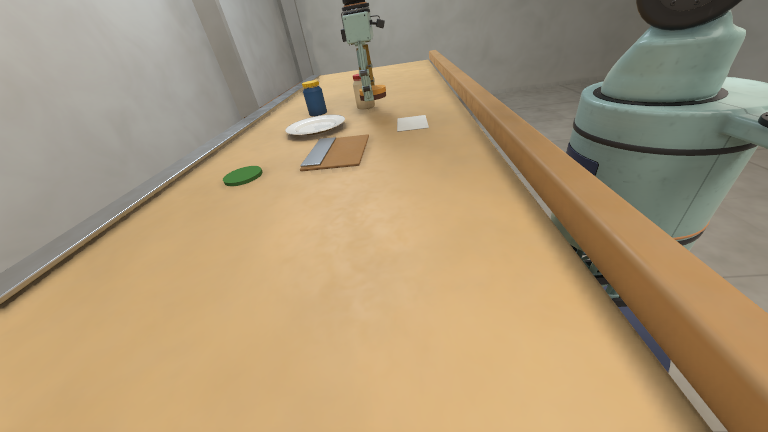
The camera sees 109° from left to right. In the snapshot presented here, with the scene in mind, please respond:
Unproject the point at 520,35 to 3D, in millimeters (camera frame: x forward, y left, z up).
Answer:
(4060, -1993, 2636)

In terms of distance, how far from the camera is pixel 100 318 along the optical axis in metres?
0.397

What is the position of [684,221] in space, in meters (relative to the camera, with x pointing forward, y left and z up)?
(0.547, -0.591, -0.011)

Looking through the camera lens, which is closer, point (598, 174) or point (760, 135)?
point (760, 135)

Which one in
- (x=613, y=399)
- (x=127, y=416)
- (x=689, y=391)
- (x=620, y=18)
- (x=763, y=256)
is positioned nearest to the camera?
(x=613, y=399)

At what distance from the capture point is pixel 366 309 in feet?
1.139

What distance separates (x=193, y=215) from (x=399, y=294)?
1.697 feet

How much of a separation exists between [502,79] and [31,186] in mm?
5098

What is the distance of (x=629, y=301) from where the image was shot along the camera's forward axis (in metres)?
0.294

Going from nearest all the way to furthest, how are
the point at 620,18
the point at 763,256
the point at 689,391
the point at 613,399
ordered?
the point at 613,399
the point at 689,391
the point at 763,256
the point at 620,18

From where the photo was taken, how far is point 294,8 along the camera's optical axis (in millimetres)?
3835

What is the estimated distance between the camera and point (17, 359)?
0.358 m

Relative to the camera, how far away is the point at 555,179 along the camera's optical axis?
428 mm

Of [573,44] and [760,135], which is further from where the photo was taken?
[573,44]

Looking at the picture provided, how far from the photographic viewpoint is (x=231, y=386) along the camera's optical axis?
291 mm

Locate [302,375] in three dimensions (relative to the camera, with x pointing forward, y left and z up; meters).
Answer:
(0.291, 0.085, -0.167)

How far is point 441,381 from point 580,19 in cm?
541.7

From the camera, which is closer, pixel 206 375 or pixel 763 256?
pixel 206 375

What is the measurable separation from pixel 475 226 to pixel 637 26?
18.374ft

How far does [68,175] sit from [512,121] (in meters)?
2.000

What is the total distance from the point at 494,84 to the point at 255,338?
506.6 cm

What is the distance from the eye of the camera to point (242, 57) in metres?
2.971

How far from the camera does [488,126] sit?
75.0cm
